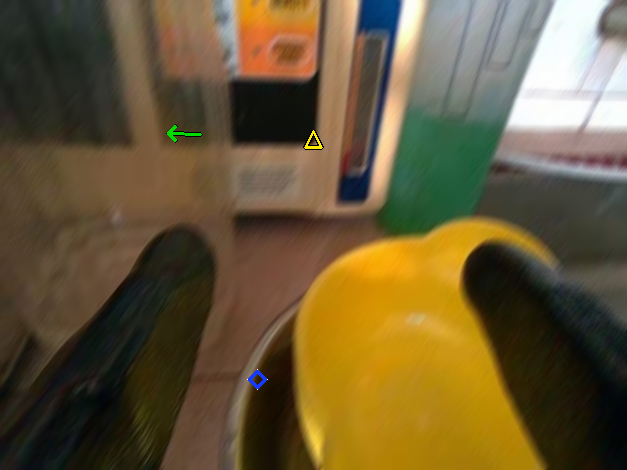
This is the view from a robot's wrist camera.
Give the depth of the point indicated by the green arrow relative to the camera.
17.7 cm

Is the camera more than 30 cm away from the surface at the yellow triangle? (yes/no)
no

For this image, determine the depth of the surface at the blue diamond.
13.6 cm

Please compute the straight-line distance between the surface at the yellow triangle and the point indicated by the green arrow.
6.9 cm

